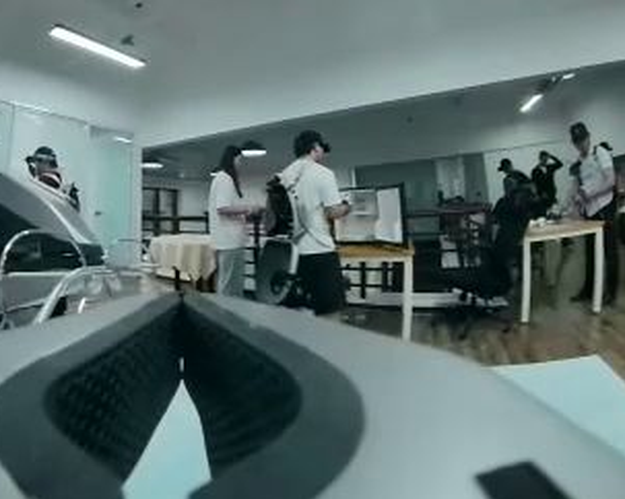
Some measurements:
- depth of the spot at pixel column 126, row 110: 4.03 meters
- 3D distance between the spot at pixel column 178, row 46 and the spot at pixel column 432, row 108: 4.73 meters
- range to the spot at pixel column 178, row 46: 3.62 meters
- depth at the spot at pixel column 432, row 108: 5.74 meters
